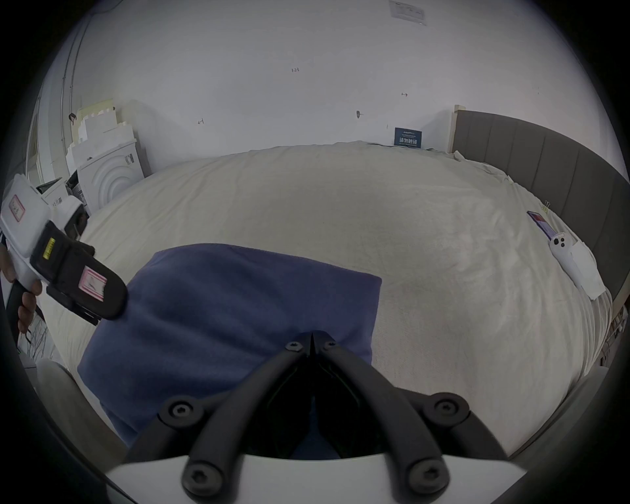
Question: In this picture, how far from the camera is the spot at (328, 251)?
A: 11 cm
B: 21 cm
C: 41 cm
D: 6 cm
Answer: B

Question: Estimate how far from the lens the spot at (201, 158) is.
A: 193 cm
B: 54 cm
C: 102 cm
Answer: C

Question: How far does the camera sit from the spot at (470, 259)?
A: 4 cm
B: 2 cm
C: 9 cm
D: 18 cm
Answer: D

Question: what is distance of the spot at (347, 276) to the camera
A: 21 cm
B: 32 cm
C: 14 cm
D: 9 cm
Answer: C

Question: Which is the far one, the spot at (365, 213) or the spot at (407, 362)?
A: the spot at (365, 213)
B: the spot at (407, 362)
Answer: A

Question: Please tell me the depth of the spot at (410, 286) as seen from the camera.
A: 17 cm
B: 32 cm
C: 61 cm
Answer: A

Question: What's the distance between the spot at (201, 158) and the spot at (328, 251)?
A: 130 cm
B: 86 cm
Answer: A

